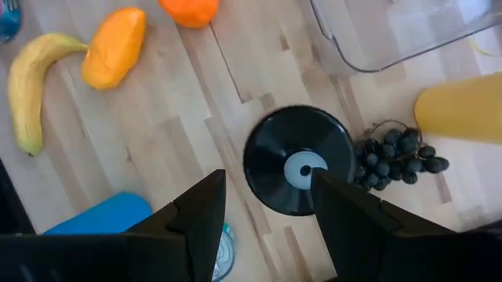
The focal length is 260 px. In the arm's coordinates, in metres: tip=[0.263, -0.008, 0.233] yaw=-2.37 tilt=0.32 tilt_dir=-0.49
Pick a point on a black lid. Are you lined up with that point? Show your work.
Black lid: at (298, 160)
Where the gripper would land: (273, 170)
Error right in the image ≈ 0.011 m
Error up in the image ≈ 0.007 m
Image right, in the arm's axes = (cos(yaw), sin(yaw)) = (cos(-2.37), sin(-2.37)) = (-0.717, -0.697)
Image up, in the arm's axes = (-sin(yaw), cos(yaw)) = (0.697, -0.717)
Move = error right * image right + error up * image up = 0.011 * (-0.717, -0.697) + 0.007 * (0.697, -0.717) = (-0.003, -0.013) m
New position = tip + move = (0.263, -0.008) + (-0.003, -0.013) = (0.260, -0.021) m
Distance to move = sqrt((-0.003)^2 + (-0.013)^2) = 0.013 m
Lined up (within 0.02 m)? 0.013 < 0.02, so yes
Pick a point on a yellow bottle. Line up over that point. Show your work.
Yellow bottle: at (463, 106)
Where the gripper would land: (273, 170)
Error right in the image ≈ 0.190 m
Error up in the image ≈ 0.045 m
Image right, in the arm's axes = (cos(yaw), sin(yaw)) = (cos(-2.37), sin(-2.37)) = (-0.717, -0.697)
Image up, in the arm's axes = (-sin(yaw), cos(yaw)) = (0.697, -0.717)
Move = error right * image right + error up * image up = 0.190 * (-0.717, -0.697) + 0.045 * (0.697, -0.717) = (-0.105, -0.165) m
New position = tip + move = (0.263, -0.008) + (-0.105, -0.165) = (0.158, -0.173) m
Distance to move = sqrt((-0.105)^2 + (-0.165)^2) = 0.196 m
Lined up to begin with (within 0.02 m)? 0.196 >= 0.02, so no
